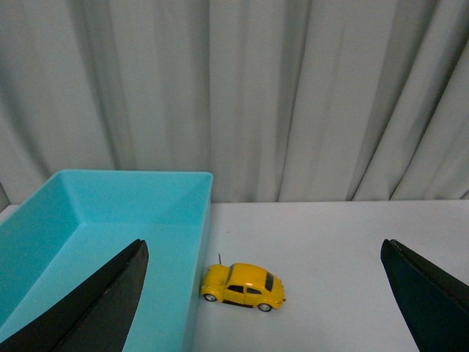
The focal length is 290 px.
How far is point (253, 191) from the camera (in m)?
0.55
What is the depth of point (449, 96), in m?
0.43
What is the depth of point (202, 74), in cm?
42.2
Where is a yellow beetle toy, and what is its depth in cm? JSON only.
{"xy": [243, 287], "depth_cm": 35.1}
